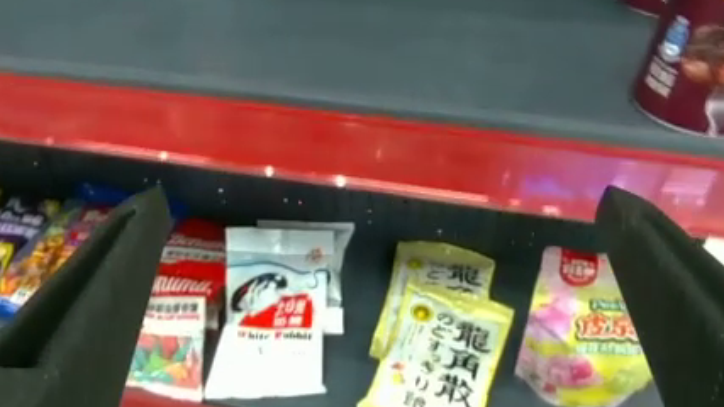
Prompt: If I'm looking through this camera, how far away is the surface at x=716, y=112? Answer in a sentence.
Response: The distance from the camera to the surface at x=716, y=112 is 280mm.

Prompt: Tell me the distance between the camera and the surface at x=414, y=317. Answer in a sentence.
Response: Looking through the camera, the surface at x=414, y=317 is about 677mm away.

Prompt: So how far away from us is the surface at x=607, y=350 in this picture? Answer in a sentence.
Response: As far as I can tell, the surface at x=607, y=350 is 564mm from the camera.

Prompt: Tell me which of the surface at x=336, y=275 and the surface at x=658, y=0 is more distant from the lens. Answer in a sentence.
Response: Seen from the camera, of the surface at x=336, y=275 and the surface at x=658, y=0 the further one is the surface at x=336, y=275.

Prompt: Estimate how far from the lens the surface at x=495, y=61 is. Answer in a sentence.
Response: The camera sees the surface at x=495, y=61 at a depth of 349mm.

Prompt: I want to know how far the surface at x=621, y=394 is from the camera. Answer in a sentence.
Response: As far as I can tell, the surface at x=621, y=394 is 619mm from the camera.

